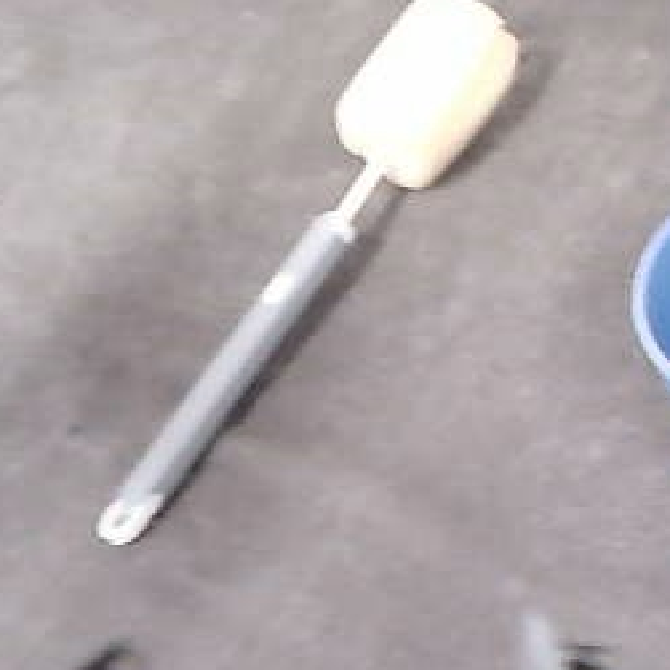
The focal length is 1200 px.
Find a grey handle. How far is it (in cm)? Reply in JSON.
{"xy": [326, 241], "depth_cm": 49.9}
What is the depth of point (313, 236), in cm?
50.1
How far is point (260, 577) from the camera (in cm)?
43.8
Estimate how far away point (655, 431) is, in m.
0.41
